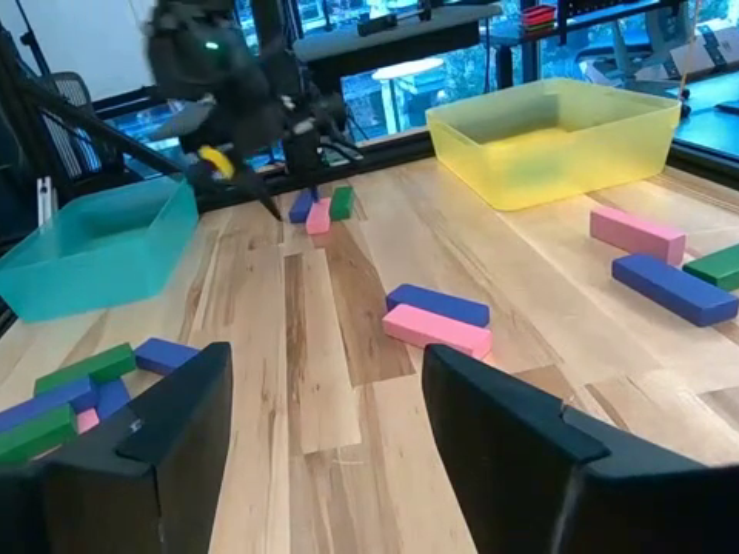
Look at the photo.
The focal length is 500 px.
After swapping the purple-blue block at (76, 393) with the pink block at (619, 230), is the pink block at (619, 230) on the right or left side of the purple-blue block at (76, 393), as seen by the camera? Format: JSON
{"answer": "left"}
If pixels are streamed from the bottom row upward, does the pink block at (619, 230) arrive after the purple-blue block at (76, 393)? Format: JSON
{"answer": "yes"}
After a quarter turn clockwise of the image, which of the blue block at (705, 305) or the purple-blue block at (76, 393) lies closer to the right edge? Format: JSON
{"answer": "the blue block"}
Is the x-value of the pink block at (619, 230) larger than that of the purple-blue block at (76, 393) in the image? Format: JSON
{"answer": "yes"}
